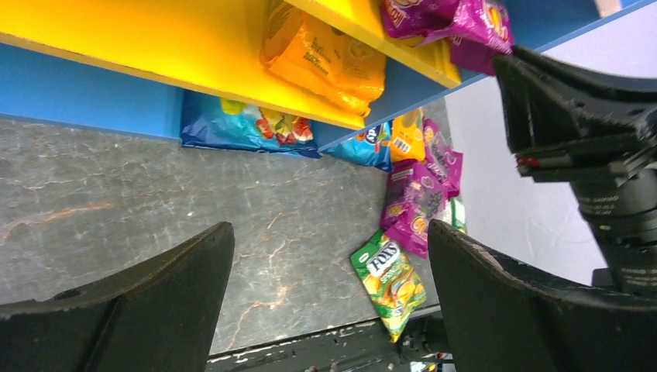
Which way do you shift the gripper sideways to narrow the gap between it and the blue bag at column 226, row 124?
left

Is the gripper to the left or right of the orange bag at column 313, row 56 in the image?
right

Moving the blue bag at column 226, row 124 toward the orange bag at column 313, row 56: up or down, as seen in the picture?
up

